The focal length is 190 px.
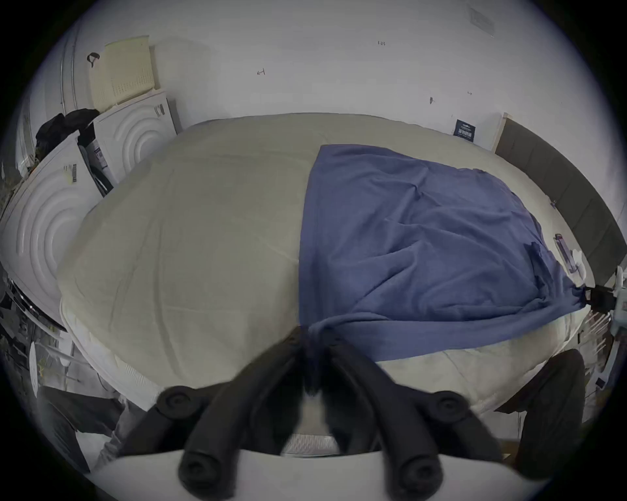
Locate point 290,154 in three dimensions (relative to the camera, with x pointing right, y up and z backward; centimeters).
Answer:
(-5.1, 21.4, -37.3)

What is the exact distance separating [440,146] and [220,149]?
771 millimetres

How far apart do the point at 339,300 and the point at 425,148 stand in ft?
1.965

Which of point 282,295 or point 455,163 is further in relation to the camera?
point 455,163

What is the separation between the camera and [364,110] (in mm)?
829

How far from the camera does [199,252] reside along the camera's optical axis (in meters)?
0.212

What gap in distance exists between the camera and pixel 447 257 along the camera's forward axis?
0.650 ft

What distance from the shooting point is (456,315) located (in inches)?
6.26

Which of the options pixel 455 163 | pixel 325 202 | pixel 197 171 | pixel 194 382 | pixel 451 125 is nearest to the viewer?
pixel 194 382

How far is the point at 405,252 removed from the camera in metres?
0.193

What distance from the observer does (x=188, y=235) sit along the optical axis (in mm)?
231

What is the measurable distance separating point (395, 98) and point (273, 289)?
1.177 meters

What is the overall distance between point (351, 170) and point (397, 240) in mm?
167

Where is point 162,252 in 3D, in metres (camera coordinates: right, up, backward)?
(-0.224, -0.002, -0.214)

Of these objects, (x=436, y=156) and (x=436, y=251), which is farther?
(x=436, y=156)

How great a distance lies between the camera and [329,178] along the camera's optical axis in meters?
0.296

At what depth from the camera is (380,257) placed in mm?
193

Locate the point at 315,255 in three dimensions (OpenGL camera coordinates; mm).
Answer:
(2, -4, -205)

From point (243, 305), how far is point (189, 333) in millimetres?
69

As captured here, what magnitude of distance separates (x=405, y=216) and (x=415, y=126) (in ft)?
3.009

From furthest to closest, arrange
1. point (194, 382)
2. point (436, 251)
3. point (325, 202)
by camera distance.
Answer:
point (325, 202), point (436, 251), point (194, 382)

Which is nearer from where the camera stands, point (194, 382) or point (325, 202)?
point (194, 382)

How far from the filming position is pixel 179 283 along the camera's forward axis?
0.184 metres
